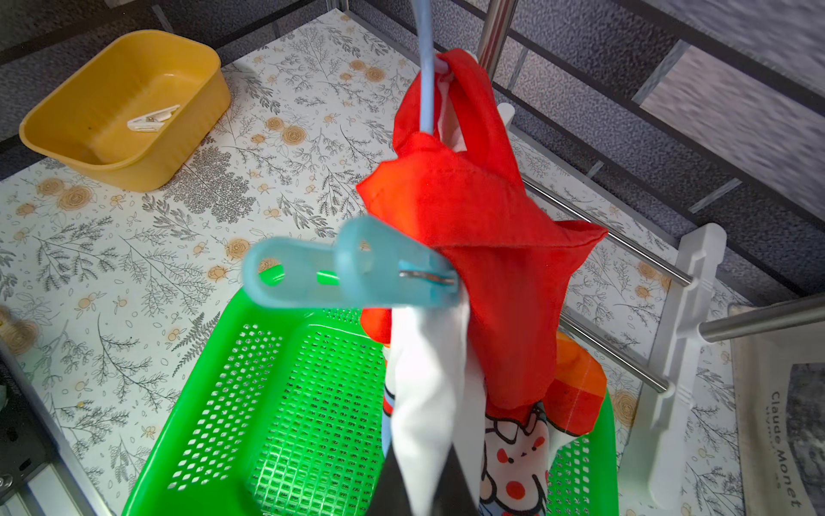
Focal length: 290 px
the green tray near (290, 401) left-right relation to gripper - left
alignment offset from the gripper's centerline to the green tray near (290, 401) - 15 centimeters left, then 20 centimeters down
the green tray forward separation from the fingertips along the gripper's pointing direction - 16 centimeters
